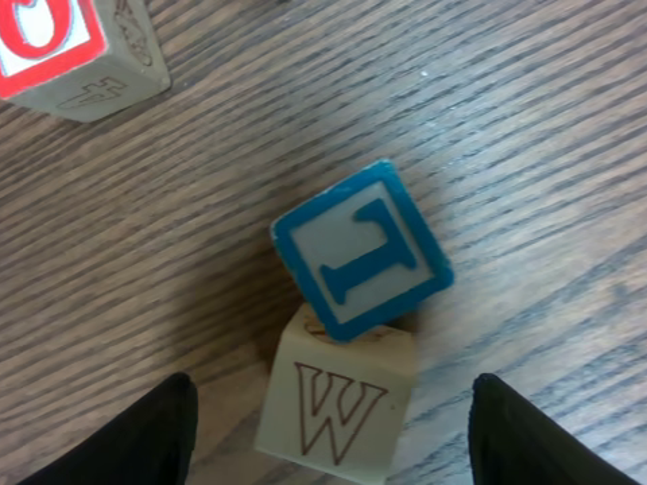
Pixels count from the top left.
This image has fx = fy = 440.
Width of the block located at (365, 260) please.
2.9 centimeters.
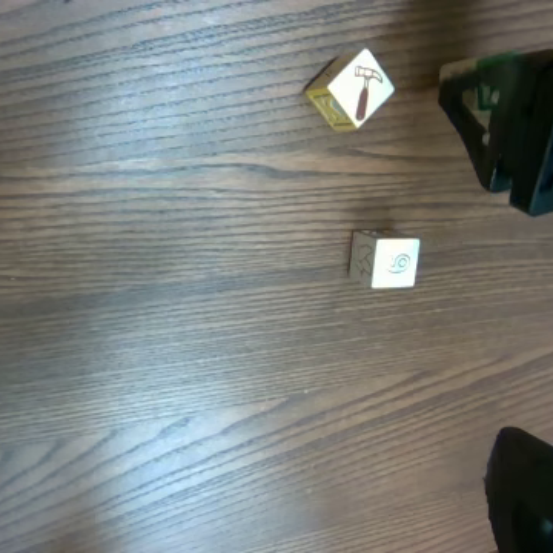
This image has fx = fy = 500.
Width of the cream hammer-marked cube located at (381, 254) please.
3.9 centimeters.
